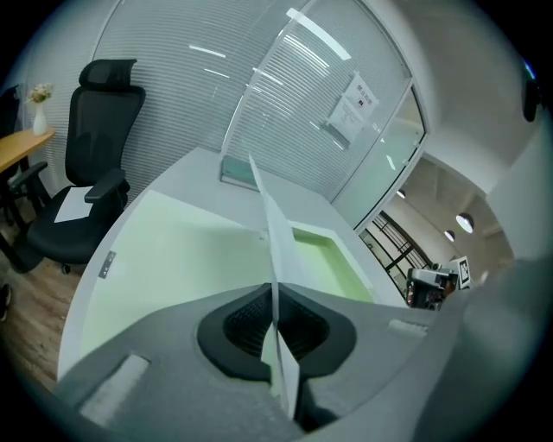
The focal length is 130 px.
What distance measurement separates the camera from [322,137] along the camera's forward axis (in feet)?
2.759

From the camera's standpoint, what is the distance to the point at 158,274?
0.132 m

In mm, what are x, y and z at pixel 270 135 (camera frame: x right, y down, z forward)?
(-28, -546, 750)

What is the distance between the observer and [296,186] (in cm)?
89.3

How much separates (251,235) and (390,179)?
2.029 m

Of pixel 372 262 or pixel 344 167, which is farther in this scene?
pixel 344 167

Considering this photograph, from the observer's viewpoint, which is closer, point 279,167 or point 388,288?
point 388,288

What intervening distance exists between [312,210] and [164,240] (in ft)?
2.113

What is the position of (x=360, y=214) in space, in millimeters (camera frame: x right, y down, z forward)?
(1224, -78, 1674)

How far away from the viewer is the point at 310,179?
1.048 metres

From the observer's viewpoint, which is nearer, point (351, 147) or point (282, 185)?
point (282, 185)

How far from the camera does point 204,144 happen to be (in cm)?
67.7

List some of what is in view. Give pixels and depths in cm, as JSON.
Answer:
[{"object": "green folder", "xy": [324, 258], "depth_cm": 38.5}]

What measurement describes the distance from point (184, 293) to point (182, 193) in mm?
280

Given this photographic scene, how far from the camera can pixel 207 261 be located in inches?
7.95

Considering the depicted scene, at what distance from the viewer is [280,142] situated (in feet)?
2.605

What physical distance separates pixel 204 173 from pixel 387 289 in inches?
35.48

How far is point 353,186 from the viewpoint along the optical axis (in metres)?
1.261
